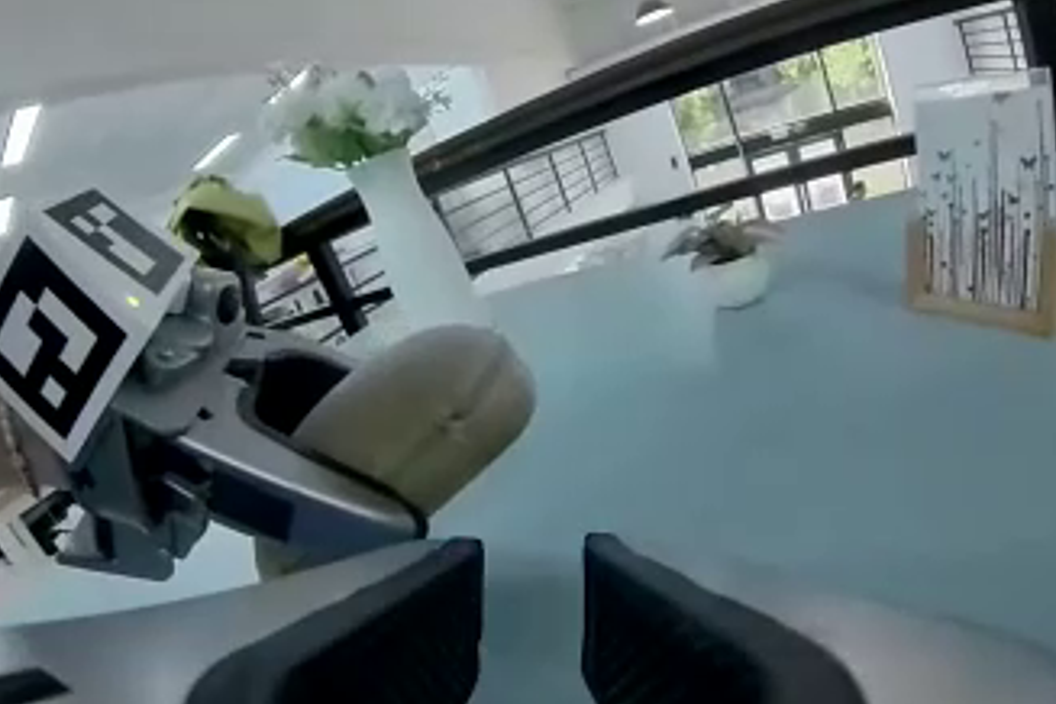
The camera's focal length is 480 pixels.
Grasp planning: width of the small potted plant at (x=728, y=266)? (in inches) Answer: 3.1 in
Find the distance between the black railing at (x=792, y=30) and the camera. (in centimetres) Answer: 56.0 cm
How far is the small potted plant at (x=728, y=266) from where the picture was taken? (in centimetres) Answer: 37.9 cm
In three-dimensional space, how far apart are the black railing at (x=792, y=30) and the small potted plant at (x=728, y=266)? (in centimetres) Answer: 41.4 cm
